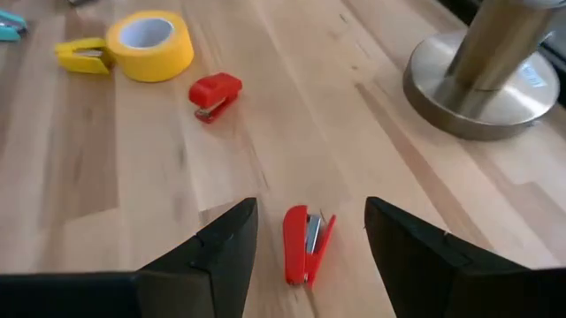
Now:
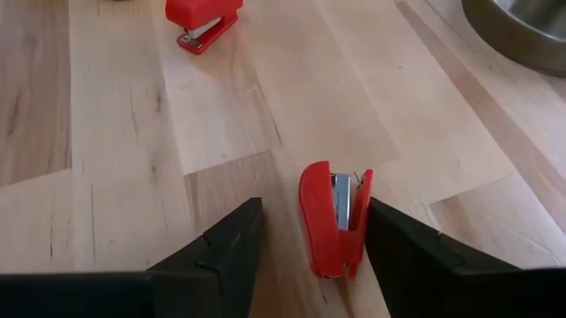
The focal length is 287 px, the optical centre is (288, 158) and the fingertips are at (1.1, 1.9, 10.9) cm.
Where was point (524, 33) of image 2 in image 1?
[443, 113]
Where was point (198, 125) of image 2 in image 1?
[209, 176]
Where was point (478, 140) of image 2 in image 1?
[410, 189]
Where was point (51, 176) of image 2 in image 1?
[104, 213]
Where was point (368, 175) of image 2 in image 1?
[333, 219]
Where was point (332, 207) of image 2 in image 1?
[304, 236]
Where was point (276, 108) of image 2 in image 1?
[265, 163]
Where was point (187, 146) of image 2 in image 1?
[201, 190]
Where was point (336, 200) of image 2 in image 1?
[308, 233]
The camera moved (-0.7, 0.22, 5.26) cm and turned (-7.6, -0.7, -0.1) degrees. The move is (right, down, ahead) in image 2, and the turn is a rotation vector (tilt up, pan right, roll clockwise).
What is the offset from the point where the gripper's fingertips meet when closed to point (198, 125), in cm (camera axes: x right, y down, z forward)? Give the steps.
Same point in image 1: (209, 176)
Lens distortion: small
Without the rotation = (209, 176) rotated by (7.6, 0.7, 0.1) degrees = (213, 138)
Disparity in x = 213 - 198 = 15 px
Pixels from centre = 213 - 288 = -75 px
Depth = (focal length * move right - pixels from centre * move ahead) / disparity = (287 * (-0.7) - (-75) * 5.26) / 15 = (-200.9 - (-394.5)) / 15 = 193.6 / 15 = 12.9 cm
Right of the camera = (x - centre x) * depth / focal length = (198 - 288) * 12.9 / 287 = -4.0 cm
Down from the camera = (y - centre y) * depth / focal length = (125 - 158) * 12.9 / 287 = -1.5 cm
From the fingertips = (right, down, depth) - fingertips = (-4.0, -1.5, 12.9) - (1.1, 1.9, 10.9) = (-5.1, -3.4, 2.0) cm
Between the fingers? no
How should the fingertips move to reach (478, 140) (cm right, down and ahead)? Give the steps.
Same point in image 1: (410, 189)
Lens distortion: small
Without the rotation = (410, 189) rotated by (7.6, 0.7, 0.1) degrees = (413, 151)
Disparity in x = 413 - 478 = -65 px
Pixels from centre = 413 - 288 = 125 px
Depth = (focal length * move right - pixels from centre * move ahead) / disparity = (287 * (-0.7) - 125 * 5.26) / (-65) = (-200.9 - 657.5) / (-65) = -858.4 / (-65) = 13.2 cm
Right of the camera = (x - centre x) * depth / focal length = (478 - 288) * 13.2 / 287 = 8.7 cm
Down from the camera = (y - centre y) * depth / focal length = (140 - 158) * 13.2 / 287 = -0.8 cm
From the fingertips = (right, down, depth) - fingertips = (8.7, -0.8, 13.2) - (1.1, 1.9, 10.9) = (7.6, -2.7, 2.3) cm
Between the fingers? no
